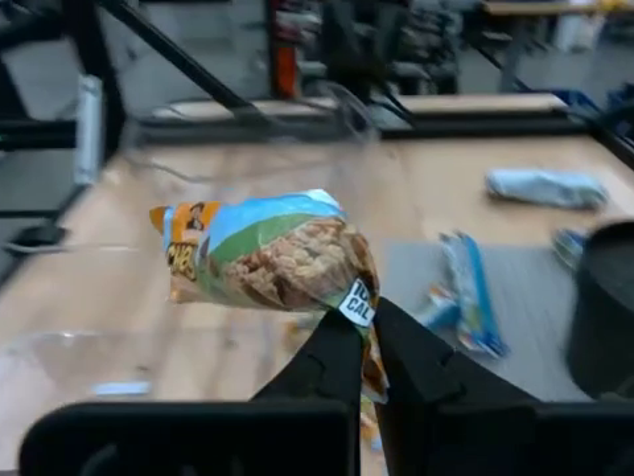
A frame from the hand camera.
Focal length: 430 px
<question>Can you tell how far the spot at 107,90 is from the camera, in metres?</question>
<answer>Approx. 0.619 m.</answer>
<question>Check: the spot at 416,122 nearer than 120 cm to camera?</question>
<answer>Yes.</answer>
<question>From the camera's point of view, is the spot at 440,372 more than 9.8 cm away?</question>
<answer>No.</answer>
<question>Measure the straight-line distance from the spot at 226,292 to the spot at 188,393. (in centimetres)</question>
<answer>Approx. 26.7 cm.</answer>
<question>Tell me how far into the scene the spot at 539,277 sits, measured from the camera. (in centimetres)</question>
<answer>Approx. 43.8 cm.</answer>
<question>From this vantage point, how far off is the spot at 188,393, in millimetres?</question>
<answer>Approx. 340 mm.</answer>
